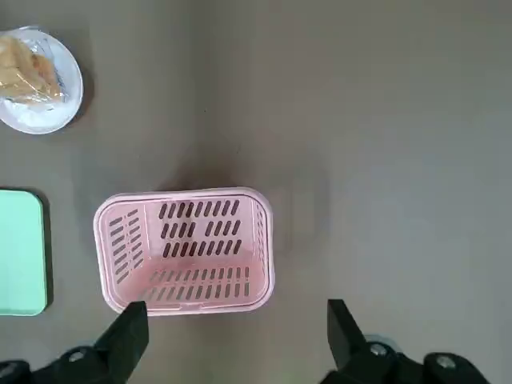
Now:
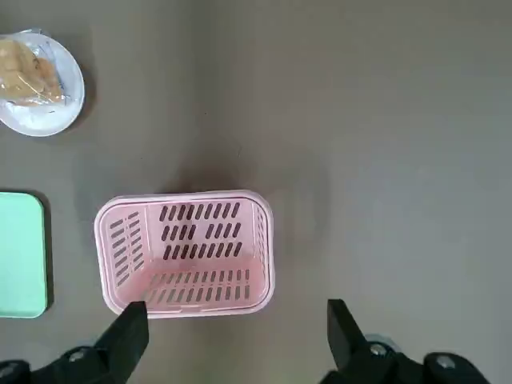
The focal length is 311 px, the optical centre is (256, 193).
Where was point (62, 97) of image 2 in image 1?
[61, 94]
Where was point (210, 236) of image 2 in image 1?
[209, 234]
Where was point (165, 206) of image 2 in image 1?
[164, 203]
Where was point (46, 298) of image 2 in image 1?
[45, 296]
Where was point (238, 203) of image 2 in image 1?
[237, 201]
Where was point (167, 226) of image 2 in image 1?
[167, 223]
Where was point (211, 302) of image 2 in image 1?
[211, 300]
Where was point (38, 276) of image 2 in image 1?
[38, 274]
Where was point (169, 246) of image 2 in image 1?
[168, 243]
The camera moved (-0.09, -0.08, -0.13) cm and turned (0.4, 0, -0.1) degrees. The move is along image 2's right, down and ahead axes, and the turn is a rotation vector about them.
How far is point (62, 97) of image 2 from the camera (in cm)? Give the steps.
Match in image 1: (61, 94)
Lens distortion: small
Corrected for the turn = (61, 94) rotated by (-0.4, 0, 0.1) degrees = (62, 96)
Parallax in y = 96 - 97 = -1 px, too small to triangulate
Depth by eye ≈ 57.7 cm
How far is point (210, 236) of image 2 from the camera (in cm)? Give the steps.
Match in image 1: (209, 234)
Lens distortion: small
Corrected for the turn = (209, 234) rotated by (-0.4, 0, 0.1) degrees = (209, 236)
Parallax in x = 209 - 210 = -1 px, too small to triangulate
Depth by eye ≈ 63.0 cm
